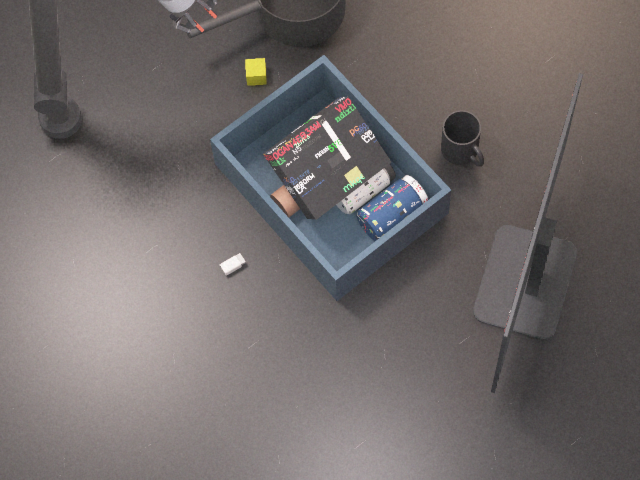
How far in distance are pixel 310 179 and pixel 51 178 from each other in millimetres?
575

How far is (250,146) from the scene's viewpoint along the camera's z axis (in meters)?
3.615

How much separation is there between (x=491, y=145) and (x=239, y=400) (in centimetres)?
75.7

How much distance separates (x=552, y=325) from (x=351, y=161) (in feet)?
1.701

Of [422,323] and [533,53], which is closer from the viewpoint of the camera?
[422,323]

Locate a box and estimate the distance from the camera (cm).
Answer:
(327, 158), 342.3 cm

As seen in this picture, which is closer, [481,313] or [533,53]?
[481,313]

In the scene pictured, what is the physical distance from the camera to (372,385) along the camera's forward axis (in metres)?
3.413

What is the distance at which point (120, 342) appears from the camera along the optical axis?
136.28 inches

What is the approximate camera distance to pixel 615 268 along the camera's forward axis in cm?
349.3

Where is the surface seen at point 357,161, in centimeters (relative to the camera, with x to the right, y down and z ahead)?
(7.5, -15.7, 344.4)

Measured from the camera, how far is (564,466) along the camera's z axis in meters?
3.341

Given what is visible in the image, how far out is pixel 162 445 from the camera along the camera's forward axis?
337.8 cm

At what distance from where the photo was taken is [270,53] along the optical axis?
3701mm

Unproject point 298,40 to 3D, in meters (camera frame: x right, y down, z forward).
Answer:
(-0.046, -0.426, 3.676)

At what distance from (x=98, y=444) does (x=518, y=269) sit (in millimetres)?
911

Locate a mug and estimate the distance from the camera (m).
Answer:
(461, 138), 3.608 m

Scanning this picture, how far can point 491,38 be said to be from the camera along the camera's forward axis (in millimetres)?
3700
